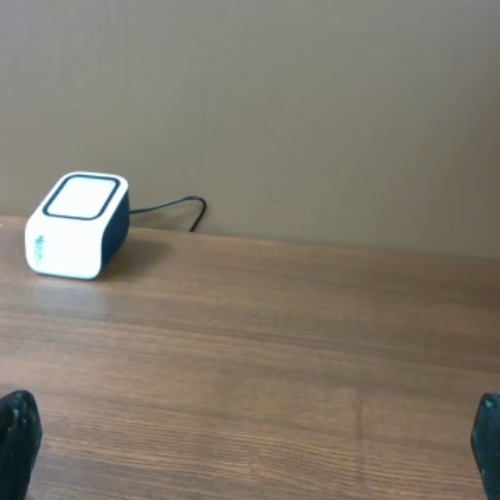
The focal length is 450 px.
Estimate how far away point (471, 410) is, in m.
0.367
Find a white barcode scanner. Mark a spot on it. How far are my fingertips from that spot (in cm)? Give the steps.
Where the fingertips would meet: pixel (255, 414), depth ≈ 9.5 cm
White barcode scanner: pixel (77, 224), depth ≈ 49.4 cm
Ahead = object depth − fingertip depth = 49.4 − 9.5 = 39.9 cm
Right of the fingertips ≈ -19.7 cm
Down from the fingertips ≈ -6.1 cm
Total distance = √(ahead² + right² + down²) = √(39.9² + (-19.7)² + (-6.1)²) = 44.9 cm
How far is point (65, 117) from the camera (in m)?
0.606
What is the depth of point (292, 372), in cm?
39.4
